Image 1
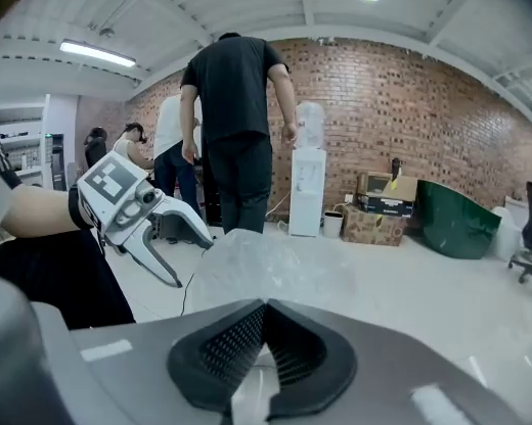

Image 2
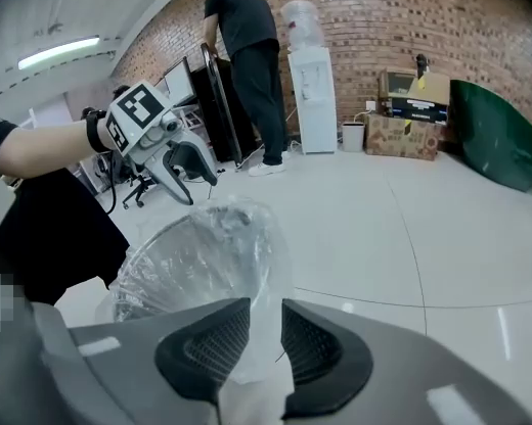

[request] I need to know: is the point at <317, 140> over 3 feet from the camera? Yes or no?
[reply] yes
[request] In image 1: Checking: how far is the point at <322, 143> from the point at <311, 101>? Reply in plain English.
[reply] The vector from the point at <322, 143> to the point at <311, 101> has a length of 2.0 feet.
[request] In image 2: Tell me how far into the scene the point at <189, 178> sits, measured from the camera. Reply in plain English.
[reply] The distance between the lens and the point at <189, 178> is 5.1 feet.
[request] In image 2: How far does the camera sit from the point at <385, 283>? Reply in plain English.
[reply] The camera is separated from the point at <385, 283> by 1.1 feet.
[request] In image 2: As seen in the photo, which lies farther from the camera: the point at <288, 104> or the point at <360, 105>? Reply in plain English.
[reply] Comparing how far the point at <288, 104> and the point at <360, 105> are from the camera, the farther is the point at <288, 104>.
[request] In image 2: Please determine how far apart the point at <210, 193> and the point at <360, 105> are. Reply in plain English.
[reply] Measured in 3D, the distance from the point at <210, 193> to the point at <360, 105> is 5.3 feet.
